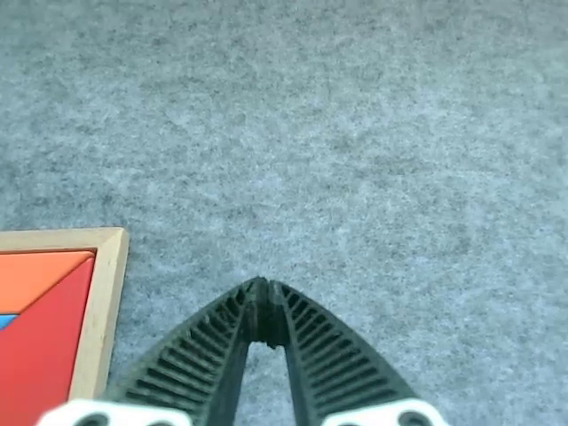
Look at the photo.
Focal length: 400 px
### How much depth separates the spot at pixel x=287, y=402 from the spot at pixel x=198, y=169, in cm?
4.6 centimetres

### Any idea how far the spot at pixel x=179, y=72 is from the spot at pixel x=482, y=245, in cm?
18.0 centimetres

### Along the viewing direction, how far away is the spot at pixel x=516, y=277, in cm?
17.0 centimetres

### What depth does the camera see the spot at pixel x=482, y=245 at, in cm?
17.6 centimetres

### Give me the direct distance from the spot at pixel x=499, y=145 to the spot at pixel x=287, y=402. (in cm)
15.5 centimetres

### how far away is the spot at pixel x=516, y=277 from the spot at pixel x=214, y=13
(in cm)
22.0 centimetres

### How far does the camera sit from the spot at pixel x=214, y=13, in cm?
24.6 centimetres

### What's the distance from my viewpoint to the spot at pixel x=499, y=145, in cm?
19.9 centimetres

